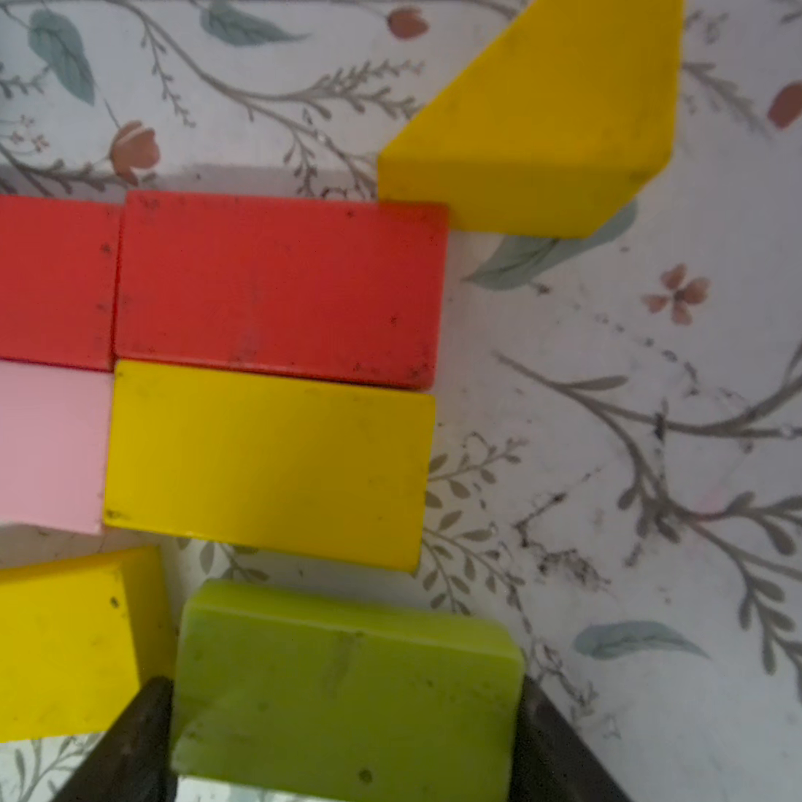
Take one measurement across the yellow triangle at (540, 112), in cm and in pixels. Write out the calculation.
Actual size: about 3.4 cm
Edge pixels: (429, 103), (675, 123)
Apparent size = sqrt((675 - 429)^2 + (123 - 103)^2) = 247 px
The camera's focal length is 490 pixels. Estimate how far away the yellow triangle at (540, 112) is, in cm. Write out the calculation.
Distance = focal length * actual size / apparent size = 490 * 3.4 / 247 = 6.7 cm
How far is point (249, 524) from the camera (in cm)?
9.1
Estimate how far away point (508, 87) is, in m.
0.070
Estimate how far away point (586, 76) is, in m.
0.069
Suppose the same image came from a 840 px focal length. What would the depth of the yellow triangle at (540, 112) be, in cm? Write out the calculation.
Distance = focal length * actual size / apparent size = 840 * 3.4 / 247 = 11.6 cm
